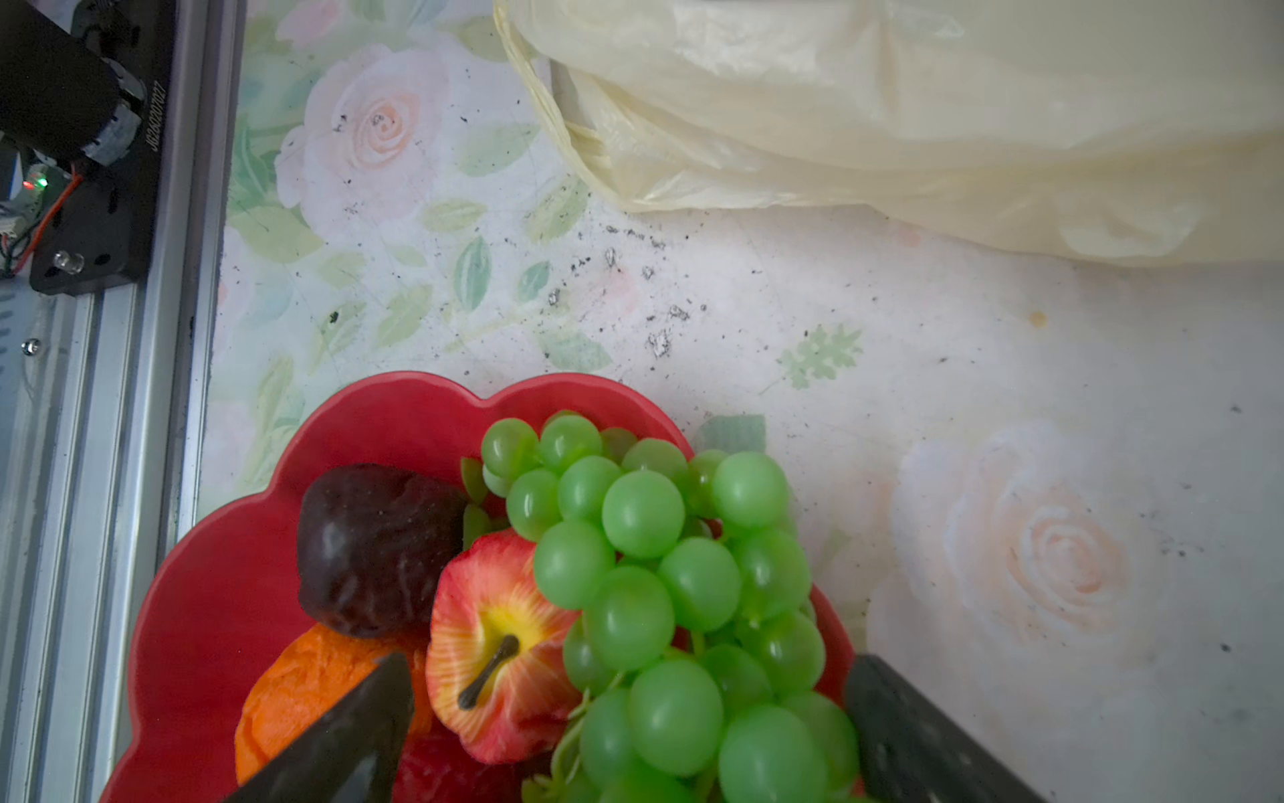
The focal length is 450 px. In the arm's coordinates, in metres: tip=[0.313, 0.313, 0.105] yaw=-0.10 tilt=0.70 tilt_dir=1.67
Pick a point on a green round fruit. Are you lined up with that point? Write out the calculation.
Green round fruit: at (572, 553)
Spot straight below the gripper: (624, 683)
Error right in the image: about -0.011 m
Error up in the image: about 0.024 m
Image right, in the arm's axes = (cos(yaw), sin(yaw)) = (cos(-0.10), sin(-0.10)) = (0.995, -0.100)
Image up, in the arm's axes = (-sin(yaw), cos(yaw)) = (0.100, 0.995)
Move = error right * image right + error up * image up = -0.011 * (0.995, -0.100) + 0.024 * (0.100, 0.995) = (-0.009, 0.025) m
Target = tip + move = (0.313, 0.313) + (-0.009, 0.025) = (0.304, 0.338) m
Length of the move = sqrt((-0.009)^2 + 0.025^2) = 0.027 m
Lined up (within 0.02 m)? 0.027 >= 0.02, so no
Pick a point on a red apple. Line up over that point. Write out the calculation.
Red apple: at (501, 692)
Spot straight below the gripper: (624, 683)
Error right in the image: about -0.037 m
Error up in the image: about -0.011 m
Image right, in the arm's axes = (cos(yaw), sin(yaw)) = (cos(-0.10), sin(-0.10)) = (0.995, -0.100)
Image up, in the arm's axes = (-sin(yaw), cos(yaw)) = (0.100, 0.995)
Move = error right * image right + error up * image up = -0.037 * (0.995, -0.100) + (-0.011) * (0.100, 0.995) = (-0.038, -0.007) m
Target = tip + move = (0.313, 0.313) + (-0.038, -0.007) = (0.275, 0.306) m
Length of the move = sqrt((-0.038)^2 + (-0.007)^2) = 0.039 m
Already lined up (within 0.02 m)? 0.039 >= 0.02, so no
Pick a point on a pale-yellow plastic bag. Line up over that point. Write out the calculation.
Pale-yellow plastic bag: at (1077, 129)
Spot straight below the gripper: (624, 683)
Error right in the image: about 0.112 m
Error up in the image: about 0.118 m
Image right, in the arm's axes = (cos(yaw), sin(yaw)) = (cos(-0.10), sin(-0.10)) = (0.995, -0.100)
Image up, in the arm's axes = (-sin(yaw), cos(yaw)) = (0.100, 0.995)
Move = error right * image right + error up * image up = 0.112 * (0.995, -0.100) + 0.118 * (0.100, 0.995) = (0.123, 0.106) m
Target = tip + move = (0.313, 0.313) + (0.123, 0.106) = (0.436, 0.419) m
Length of the move = sqrt(0.123^2 + 0.106^2) = 0.162 m
Already lined up (within 0.02 m)? 0.162 >= 0.02, so no
